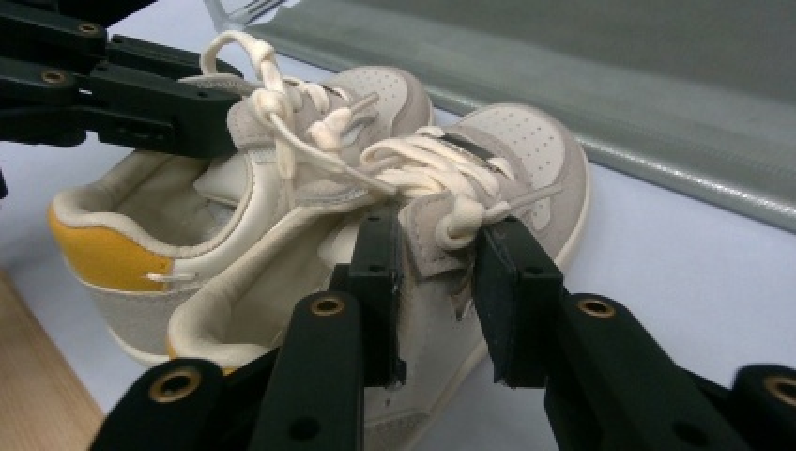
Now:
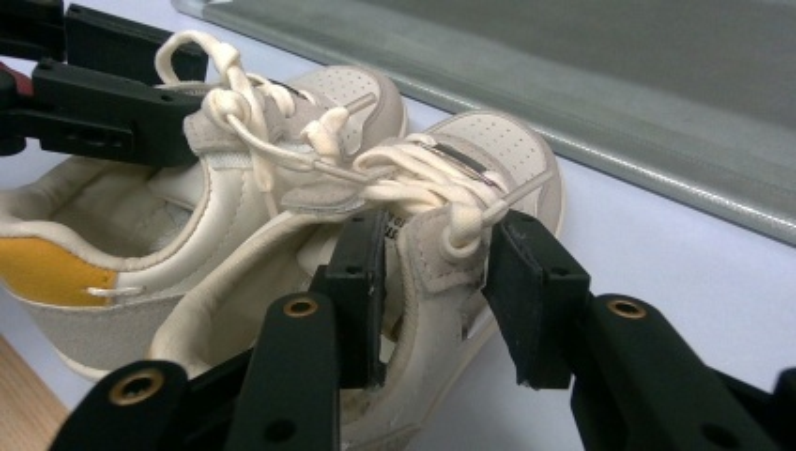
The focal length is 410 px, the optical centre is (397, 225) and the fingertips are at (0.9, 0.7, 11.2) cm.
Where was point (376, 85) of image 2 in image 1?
[403, 83]
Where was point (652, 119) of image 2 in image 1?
[709, 120]
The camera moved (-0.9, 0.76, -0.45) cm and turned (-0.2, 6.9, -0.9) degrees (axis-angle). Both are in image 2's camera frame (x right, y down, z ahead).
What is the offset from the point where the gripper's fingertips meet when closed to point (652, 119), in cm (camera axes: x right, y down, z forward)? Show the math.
Match in image 1: (709, 120)
Lens distortion: small
Without the rotation = (709, 120) rotated by (0.2, -6.9, 0.9) degrees = (639, 131)
Parallax in x = 639 - 652 = -13 px
Pixels from centre = 639 - 397 = 242 px
Depth = (focal length * move right - pixels from centre * move ahead) / parallax = (410 * (-0.9) - 242 * (-0.45)) / (-13) = (-369 - (-108.9)) / (-13) = -260.1 / (-13) = 20.0 cm
Right of the camera ~ 12.6 cm
Down from the camera ~ -5.2 cm
From the fingertips = (right, down, depth) - fingertips = (12.6, -5.2, 20.0) - (0.9, 0.7, 11.2) = (11.7, -5.9, 8.8) cm
If I closed now, would that point be between the fingertips? no
